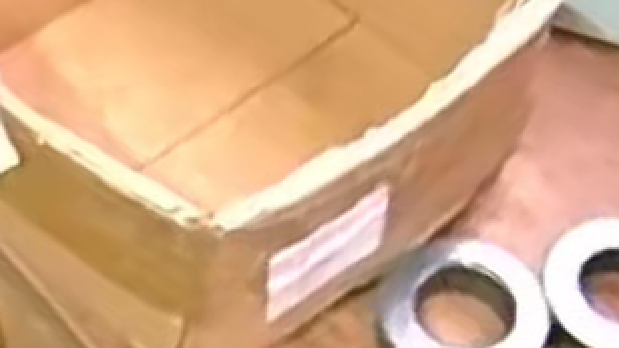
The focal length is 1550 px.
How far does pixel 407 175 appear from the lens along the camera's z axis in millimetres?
934

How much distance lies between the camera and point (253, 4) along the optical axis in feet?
3.771

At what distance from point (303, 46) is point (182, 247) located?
306 mm

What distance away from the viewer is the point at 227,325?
3.046 ft

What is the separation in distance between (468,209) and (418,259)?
0.068 m

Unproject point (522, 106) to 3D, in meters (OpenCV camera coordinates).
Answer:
(0.137, -0.044, 1.003)

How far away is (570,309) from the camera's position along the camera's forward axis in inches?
38.84

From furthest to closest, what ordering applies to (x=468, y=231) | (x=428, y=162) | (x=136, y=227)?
(x=468, y=231) → (x=428, y=162) → (x=136, y=227)

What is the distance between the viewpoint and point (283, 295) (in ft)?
2.993

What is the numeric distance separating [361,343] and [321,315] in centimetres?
3.3

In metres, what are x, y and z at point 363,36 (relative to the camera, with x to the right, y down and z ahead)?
(0.039, -0.101, 1.137)

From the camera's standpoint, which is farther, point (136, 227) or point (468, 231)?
point (468, 231)

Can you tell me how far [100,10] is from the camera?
112.8cm

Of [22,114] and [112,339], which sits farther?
[112,339]

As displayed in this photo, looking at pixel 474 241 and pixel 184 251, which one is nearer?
pixel 184 251

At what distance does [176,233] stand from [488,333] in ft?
0.763

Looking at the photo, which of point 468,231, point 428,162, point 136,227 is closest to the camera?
point 136,227

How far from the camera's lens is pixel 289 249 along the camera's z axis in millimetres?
894

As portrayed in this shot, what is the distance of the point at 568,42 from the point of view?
3.761 ft

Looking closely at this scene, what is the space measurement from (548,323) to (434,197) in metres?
0.106

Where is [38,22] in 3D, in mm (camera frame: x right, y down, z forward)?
(-195, -109, 1108)

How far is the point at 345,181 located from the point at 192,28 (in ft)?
0.967

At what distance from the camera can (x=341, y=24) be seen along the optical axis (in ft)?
3.737
